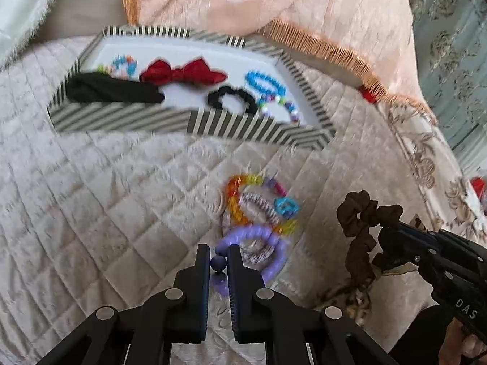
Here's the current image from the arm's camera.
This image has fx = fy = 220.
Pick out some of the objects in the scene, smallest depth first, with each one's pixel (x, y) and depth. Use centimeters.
1. striped box lid: [66, 116], 17.1 cm
2. black scrunchie: [92, 87], 18.7 cm
3. colorful beaded bracelet: [232, 194], 19.3 cm
4. red bow: [159, 72], 23.1 cm
5. colorful beaded bracelet: [115, 70], 24.8 cm
6. black scrunchie: [214, 98], 25.0 cm
7. blue beaded bracelet: [131, 64], 25.7 cm
8. colorful beaded bracelet: [294, 112], 28.7 cm
9. blue beaded bracelet: [252, 77], 30.9 cm

